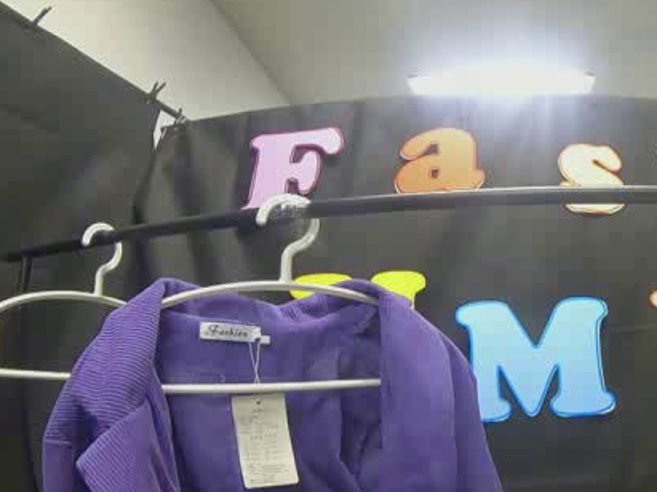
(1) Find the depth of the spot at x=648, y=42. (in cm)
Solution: Depth: 230.8 centimetres.
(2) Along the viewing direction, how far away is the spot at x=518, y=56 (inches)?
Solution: 107.5 inches or so.
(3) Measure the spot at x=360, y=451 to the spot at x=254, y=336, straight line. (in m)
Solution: I get 0.159 metres.
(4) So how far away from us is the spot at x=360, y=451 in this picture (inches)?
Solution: The spot at x=360, y=451 sits about 17.9 inches away.
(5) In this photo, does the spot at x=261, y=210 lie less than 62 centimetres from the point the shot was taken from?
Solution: yes
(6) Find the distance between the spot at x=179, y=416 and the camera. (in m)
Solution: Looks like 0.403 metres.
